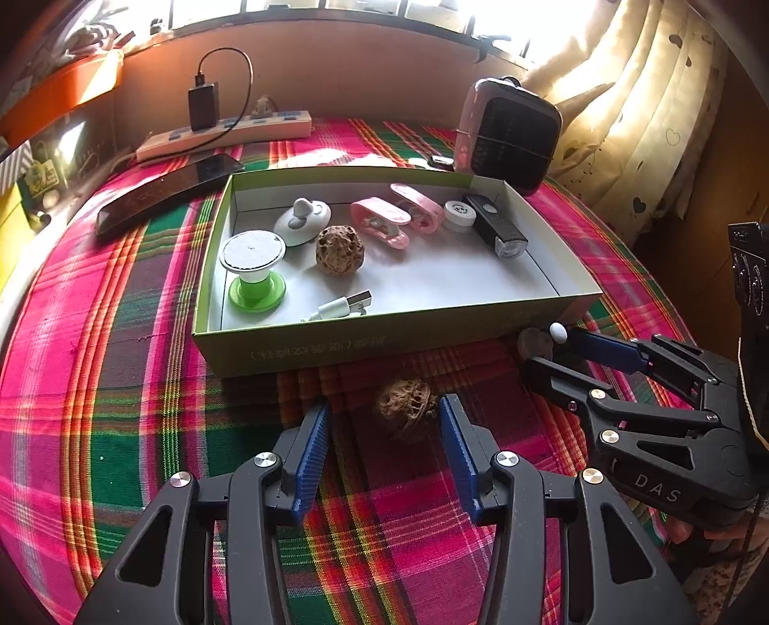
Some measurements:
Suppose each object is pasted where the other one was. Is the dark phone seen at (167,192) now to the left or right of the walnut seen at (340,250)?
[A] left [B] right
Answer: B
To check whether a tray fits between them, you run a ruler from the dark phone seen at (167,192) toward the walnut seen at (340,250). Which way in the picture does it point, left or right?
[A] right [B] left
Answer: A
